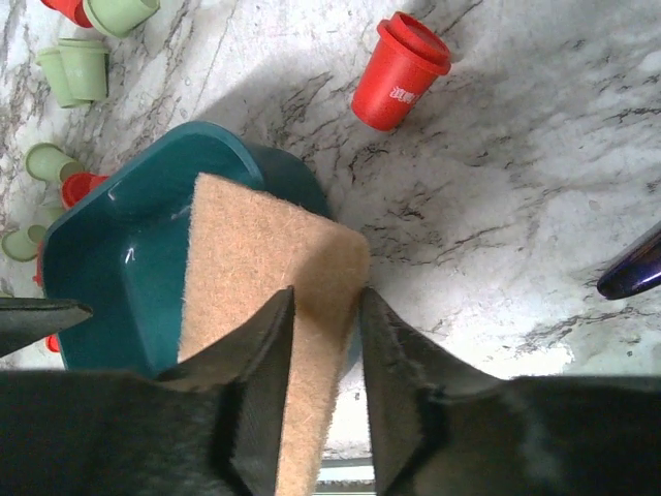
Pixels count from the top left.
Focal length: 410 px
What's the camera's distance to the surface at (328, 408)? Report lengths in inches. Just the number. 5.9
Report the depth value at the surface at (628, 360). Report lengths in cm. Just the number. 16.4
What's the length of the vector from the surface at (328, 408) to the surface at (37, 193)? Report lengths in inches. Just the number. 17.4
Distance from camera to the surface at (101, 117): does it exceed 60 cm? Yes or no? no
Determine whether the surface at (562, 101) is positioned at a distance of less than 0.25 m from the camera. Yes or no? yes
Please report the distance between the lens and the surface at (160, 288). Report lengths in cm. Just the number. 32.9
